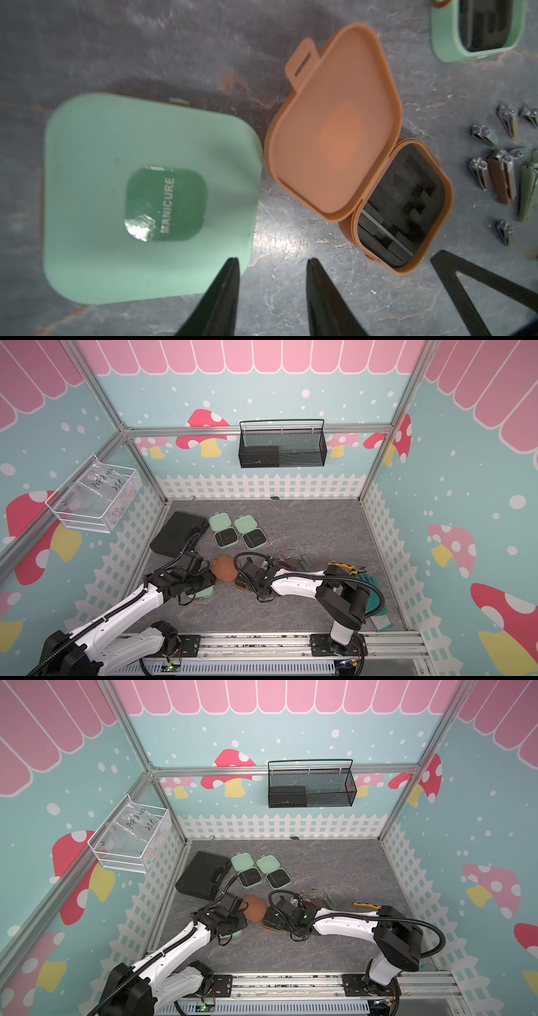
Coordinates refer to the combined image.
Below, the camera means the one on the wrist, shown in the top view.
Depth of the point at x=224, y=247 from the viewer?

4.7 inches.

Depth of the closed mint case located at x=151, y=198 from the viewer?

4.0 inches.

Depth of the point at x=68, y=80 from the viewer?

4.2 inches.

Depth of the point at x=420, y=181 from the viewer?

7.5 inches.

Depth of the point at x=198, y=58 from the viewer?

4.9 inches.

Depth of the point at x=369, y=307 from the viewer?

8.1 inches.

